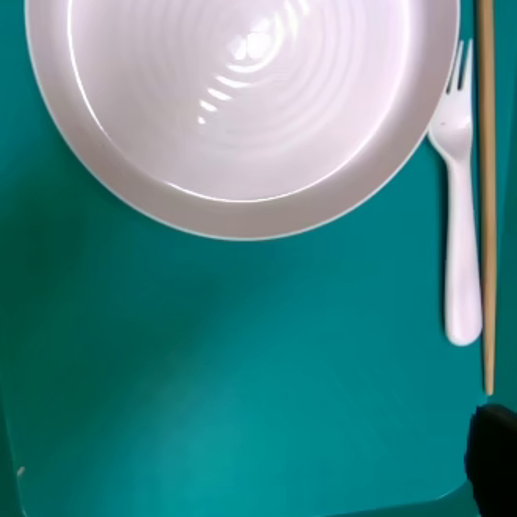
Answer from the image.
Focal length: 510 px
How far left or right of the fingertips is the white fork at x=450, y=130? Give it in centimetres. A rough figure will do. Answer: right 11
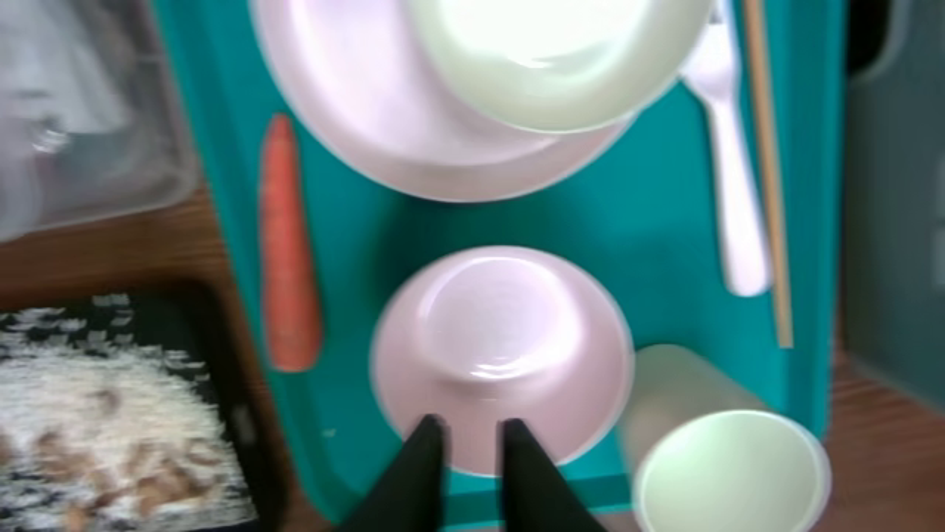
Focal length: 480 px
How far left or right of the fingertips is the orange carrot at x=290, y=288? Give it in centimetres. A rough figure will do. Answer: left 9
